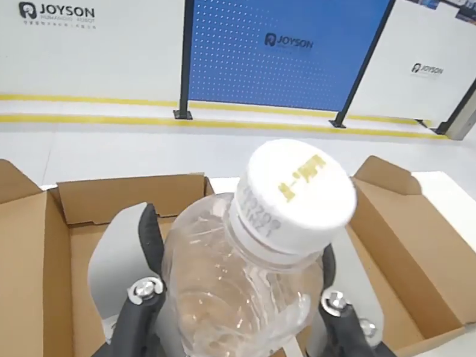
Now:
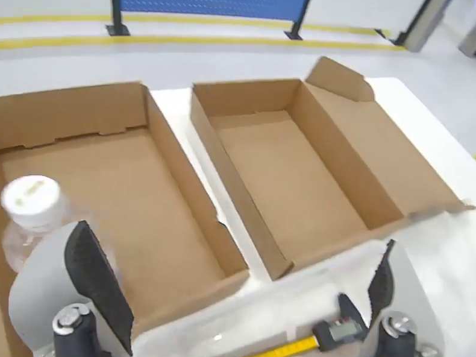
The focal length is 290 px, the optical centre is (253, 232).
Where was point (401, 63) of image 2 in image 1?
[444, 151]
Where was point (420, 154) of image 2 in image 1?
[472, 251]
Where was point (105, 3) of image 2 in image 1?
[175, 93]
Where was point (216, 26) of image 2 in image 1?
[267, 114]
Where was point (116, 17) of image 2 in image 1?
[183, 104]
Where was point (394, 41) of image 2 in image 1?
[435, 130]
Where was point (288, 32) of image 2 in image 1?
[333, 121]
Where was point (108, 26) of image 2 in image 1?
[175, 111]
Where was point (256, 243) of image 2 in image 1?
[300, 340]
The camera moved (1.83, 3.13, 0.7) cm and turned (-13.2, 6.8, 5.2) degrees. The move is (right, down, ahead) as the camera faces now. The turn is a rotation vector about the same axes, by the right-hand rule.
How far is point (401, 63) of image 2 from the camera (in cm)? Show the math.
Same point in image 1: (444, 151)
Lens distortion: too large to triangulate
Estimated depth ≈ 293.4 cm
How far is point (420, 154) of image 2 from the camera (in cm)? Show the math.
Same point in image 1: (472, 251)
Lens distortion: too large to triangulate
Estimated depth ≈ 63.1 cm
